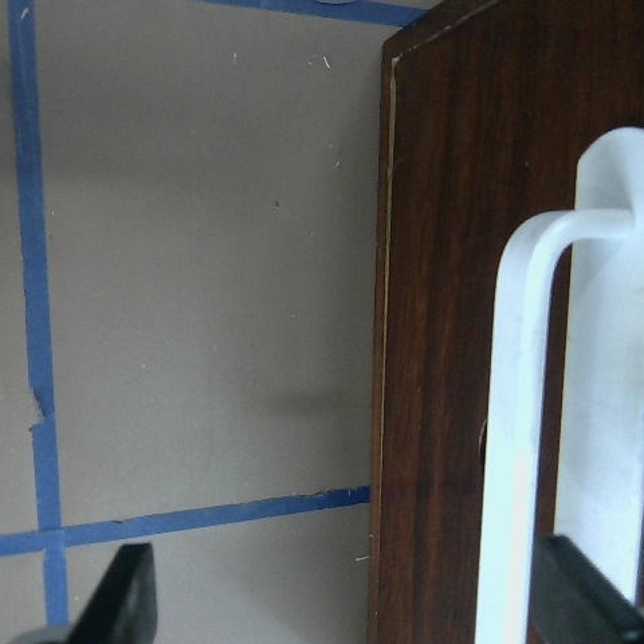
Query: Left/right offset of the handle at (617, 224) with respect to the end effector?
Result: 2.7 in right
